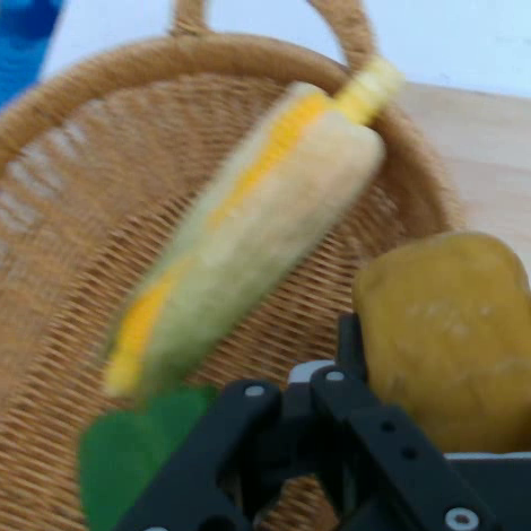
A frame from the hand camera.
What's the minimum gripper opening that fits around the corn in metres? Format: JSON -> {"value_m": 0.052}
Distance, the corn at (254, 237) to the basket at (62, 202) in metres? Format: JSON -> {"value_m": 0.137}
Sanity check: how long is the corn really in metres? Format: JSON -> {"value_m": 0.204}
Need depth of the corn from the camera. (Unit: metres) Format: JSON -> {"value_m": 0.298}
